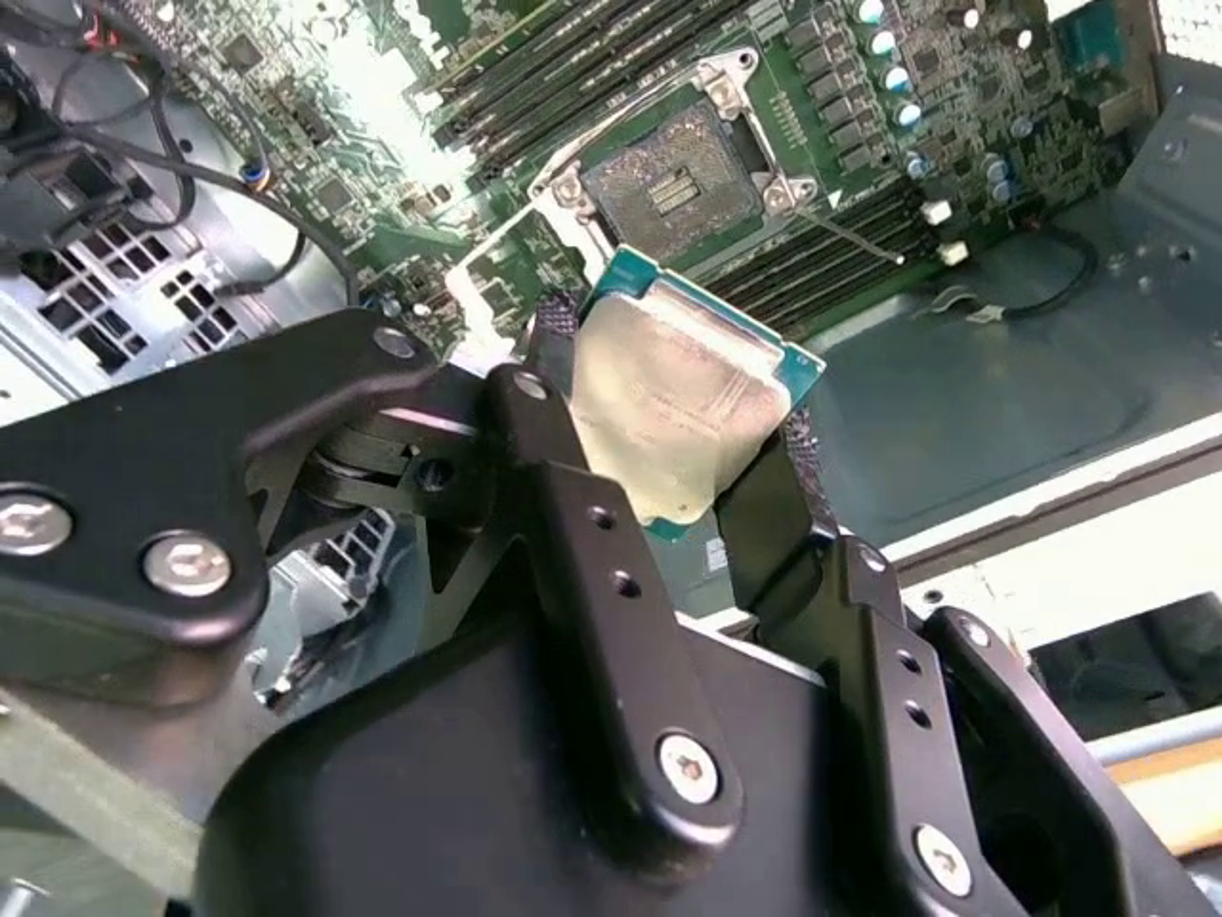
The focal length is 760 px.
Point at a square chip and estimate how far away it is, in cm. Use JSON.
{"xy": [669, 191], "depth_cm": 31.0}
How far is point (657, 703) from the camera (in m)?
0.066
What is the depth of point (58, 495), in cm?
6.0
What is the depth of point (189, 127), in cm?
31.2
